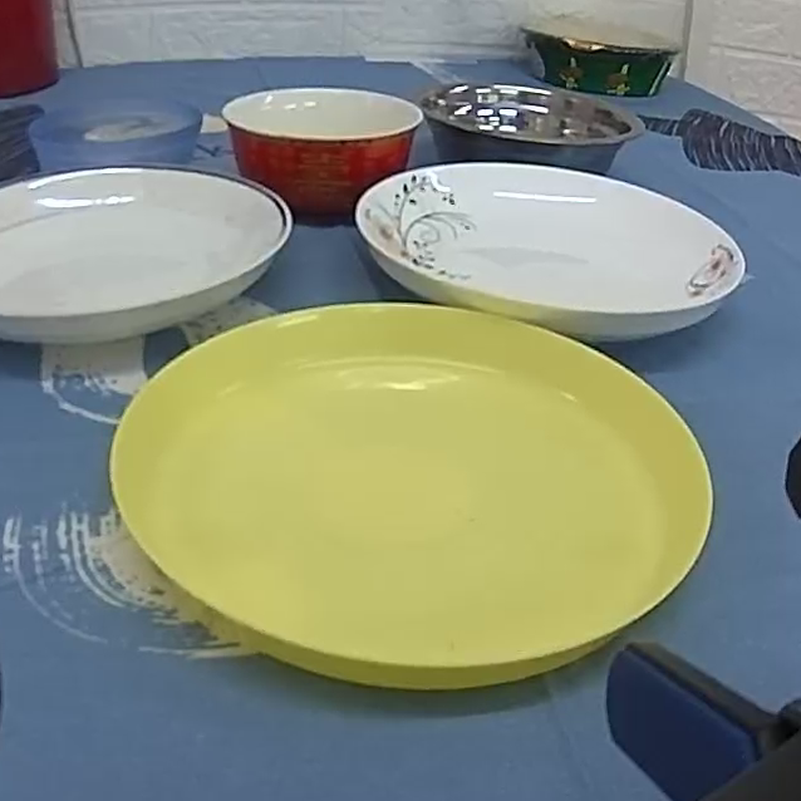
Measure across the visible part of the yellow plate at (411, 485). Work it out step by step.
True size ~ 17.6 cm
Edge pixels: (112, 496), (712, 496)
Size in the image = 712 - 112 = 600 px
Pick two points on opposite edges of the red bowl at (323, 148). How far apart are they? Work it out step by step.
True size ~ 9.0 cm
Edge pixels: (232, 153), (411, 153)
Size in the image = 411 - 232 = 179 px
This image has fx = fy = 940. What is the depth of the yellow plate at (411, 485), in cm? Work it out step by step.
Distance from the camera = focal length * true size / size in the image = 940 * 17.6 / 600 = 27.6 cm
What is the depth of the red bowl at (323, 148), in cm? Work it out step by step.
Distance from the camera = focal length * true size / size in the image = 940 * 9.0 / 179 = 47.3 cm
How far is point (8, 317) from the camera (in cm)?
33.1
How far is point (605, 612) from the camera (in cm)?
23.8
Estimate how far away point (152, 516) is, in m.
0.27
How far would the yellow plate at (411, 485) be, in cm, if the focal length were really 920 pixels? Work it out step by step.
Distance from the camera = focal length * true size / size in the image = 920 * 17.6 / 600 = 27.0 cm
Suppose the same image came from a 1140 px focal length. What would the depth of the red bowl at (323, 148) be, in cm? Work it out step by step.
Distance from the camera = focal length * true size / size in the image = 1140 * 9.0 / 179 = 57.3 cm
